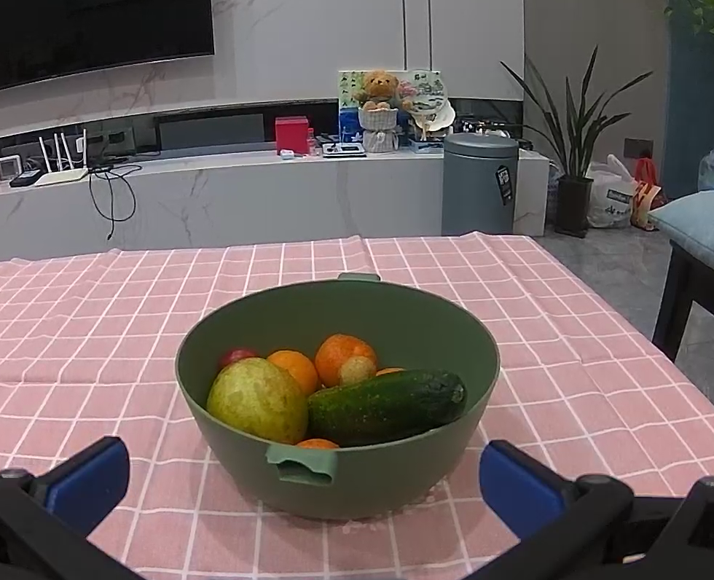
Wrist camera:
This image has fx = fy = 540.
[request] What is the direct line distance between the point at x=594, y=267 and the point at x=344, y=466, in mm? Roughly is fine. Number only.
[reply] 1732
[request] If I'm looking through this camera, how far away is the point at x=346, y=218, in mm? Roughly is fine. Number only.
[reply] 1874
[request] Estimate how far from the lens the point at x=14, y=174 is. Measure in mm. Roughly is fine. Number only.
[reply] 1847
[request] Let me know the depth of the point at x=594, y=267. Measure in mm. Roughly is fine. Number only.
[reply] 1753
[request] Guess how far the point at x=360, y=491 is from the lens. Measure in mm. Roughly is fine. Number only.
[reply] 255
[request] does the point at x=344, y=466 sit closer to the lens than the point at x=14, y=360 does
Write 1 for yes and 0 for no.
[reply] 1
